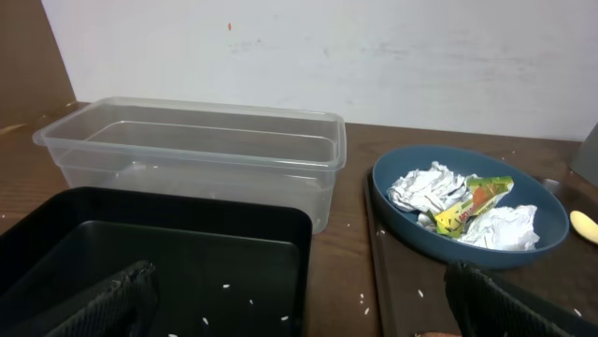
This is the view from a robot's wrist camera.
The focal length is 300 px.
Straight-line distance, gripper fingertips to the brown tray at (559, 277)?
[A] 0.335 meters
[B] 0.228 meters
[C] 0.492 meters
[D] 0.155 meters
A
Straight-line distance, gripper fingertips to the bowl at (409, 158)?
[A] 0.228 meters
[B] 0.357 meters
B
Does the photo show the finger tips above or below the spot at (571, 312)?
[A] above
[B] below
A
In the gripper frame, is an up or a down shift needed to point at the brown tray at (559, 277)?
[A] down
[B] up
A
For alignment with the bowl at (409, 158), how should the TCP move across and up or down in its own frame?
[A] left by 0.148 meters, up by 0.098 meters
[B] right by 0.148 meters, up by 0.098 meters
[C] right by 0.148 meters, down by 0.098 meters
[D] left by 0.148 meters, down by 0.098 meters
C
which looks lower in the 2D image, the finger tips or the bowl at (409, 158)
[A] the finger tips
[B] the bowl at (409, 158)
A
